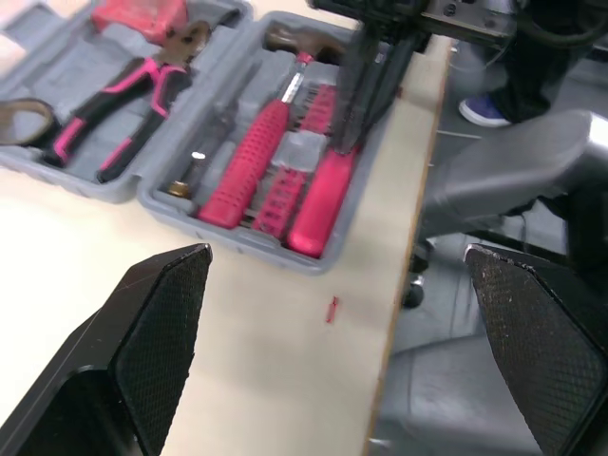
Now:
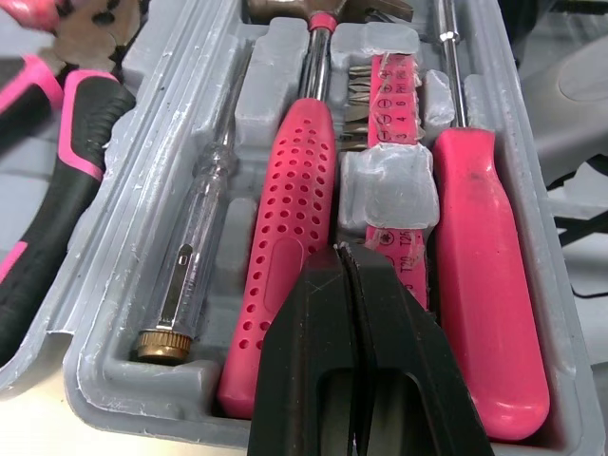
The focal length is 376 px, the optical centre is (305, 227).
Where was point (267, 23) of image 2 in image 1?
[274, 52]
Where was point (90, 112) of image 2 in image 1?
[169, 86]
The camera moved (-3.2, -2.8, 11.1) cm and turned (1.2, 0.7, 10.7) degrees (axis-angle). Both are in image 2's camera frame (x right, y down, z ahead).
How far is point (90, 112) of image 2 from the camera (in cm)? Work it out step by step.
Match in image 1: (169, 86)
Lens distortion: small
Without the rotation = (169, 86) rotated by (-1.2, -0.7, -10.7) degrees = (142, 122)
Disparity in x = 142 - 90 = 52 px
Pixels from centre = 142 - 305 = -163 px
Depth = (focal length * move right - pixels from centre * move ahead) / disparity = (376 * (-3.2) - (-163) * 11.1) / 52 = (-1203.2 - (-1809.3)) / 52 = 606.1 / 52 = 11.7 cm
